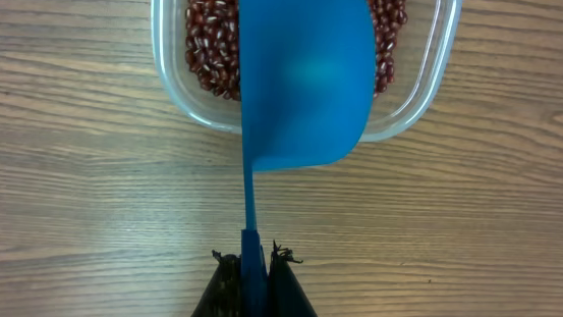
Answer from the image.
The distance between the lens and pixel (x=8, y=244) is 11 inches.
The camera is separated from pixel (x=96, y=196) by 10 inches.
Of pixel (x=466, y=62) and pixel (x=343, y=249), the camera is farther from pixel (x=343, y=249).
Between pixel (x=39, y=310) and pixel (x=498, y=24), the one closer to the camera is pixel (x=498, y=24).
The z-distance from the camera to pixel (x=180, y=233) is 11 inches.
